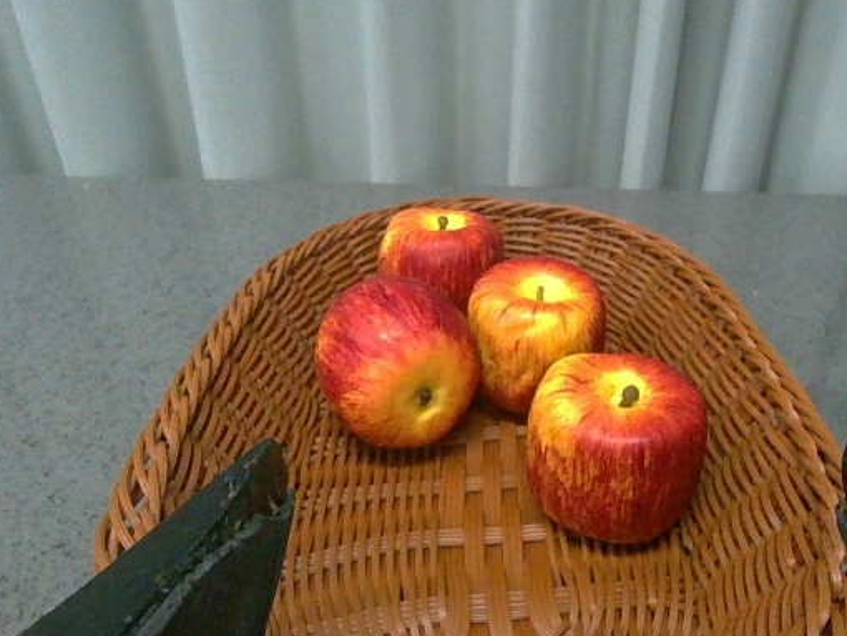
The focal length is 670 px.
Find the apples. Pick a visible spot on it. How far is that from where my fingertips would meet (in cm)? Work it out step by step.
Where the fingertips would meet: at (550, 447), depth ~ 10.2 cm
Apples: at (618, 437), depth ~ 23.1 cm
Ahead = object depth - fingertip depth = 23.1 - 10.2 = 12.9 cm
Right of the fingertips ~ 3.5 cm
Down from the fingertips ~ 2.4 cm
Distance = sqrt(ahead**2 + right**2 + down**2) = sqrt(12.9**2 + 3.5**2 + 2.4**2) = 13.6 cm
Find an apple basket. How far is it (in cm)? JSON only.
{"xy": [494, 598], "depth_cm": 24.0}
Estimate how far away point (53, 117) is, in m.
0.627
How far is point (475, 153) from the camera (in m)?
0.663
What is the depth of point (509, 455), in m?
0.305
